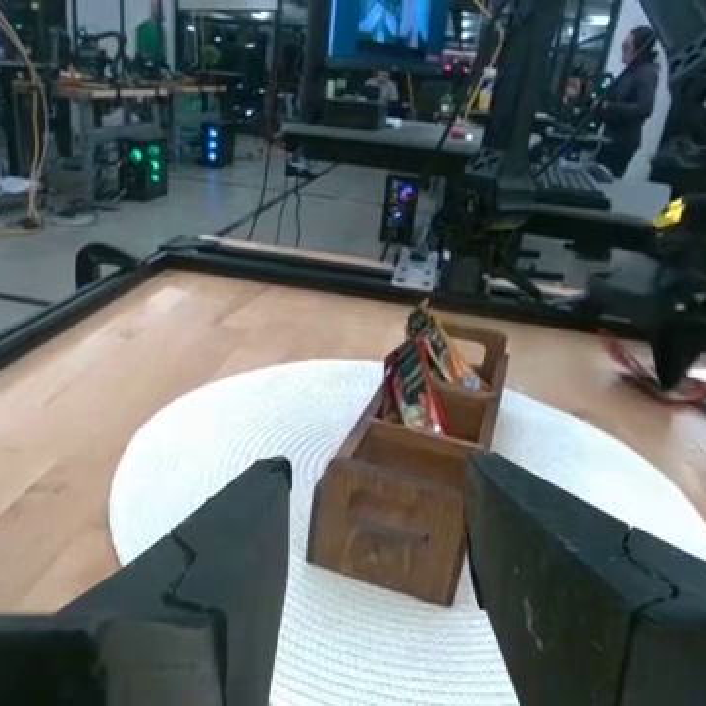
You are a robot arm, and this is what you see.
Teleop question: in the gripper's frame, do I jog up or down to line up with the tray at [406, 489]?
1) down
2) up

1

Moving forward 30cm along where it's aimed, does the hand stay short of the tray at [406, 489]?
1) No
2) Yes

1

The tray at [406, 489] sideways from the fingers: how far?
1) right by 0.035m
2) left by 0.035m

1

